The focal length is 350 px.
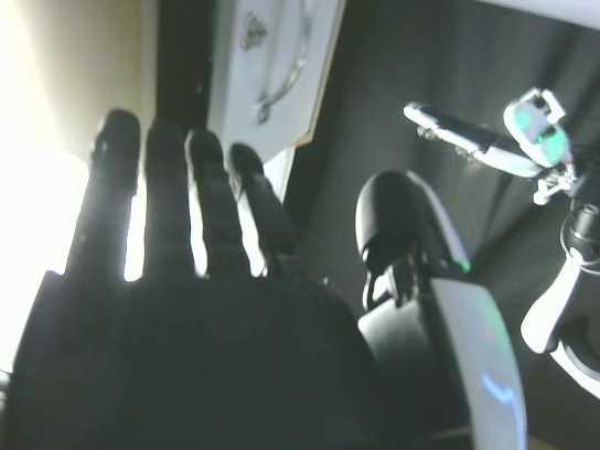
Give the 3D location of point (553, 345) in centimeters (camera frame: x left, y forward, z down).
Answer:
(-45.5, 62.4, 21.7)

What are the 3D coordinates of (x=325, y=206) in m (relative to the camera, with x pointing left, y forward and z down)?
(-0.090, 1.242, -0.063)

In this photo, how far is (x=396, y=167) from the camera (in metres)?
1.098

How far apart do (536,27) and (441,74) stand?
236mm

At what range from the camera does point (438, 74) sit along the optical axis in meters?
0.982

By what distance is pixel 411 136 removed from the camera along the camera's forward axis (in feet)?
3.457

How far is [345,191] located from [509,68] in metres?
0.561

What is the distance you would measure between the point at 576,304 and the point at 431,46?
0.732m

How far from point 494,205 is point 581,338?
0.464 m

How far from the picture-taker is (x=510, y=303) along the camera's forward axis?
107.9 centimetres

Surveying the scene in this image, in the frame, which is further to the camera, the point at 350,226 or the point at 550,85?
the point at 350,226

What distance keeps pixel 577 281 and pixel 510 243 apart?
442 mm

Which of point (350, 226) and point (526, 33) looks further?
point (350, 226)

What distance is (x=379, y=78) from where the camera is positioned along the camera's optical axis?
1.050 metres

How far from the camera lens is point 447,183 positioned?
104.2 centimetres

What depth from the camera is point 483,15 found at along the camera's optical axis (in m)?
0.890

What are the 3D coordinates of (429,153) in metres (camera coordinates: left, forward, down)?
(-0.379, 1.044, -0.208)

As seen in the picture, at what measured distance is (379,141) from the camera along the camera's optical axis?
1099 millimetres

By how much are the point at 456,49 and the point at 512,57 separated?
0.140 metres

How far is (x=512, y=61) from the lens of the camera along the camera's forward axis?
0.893m
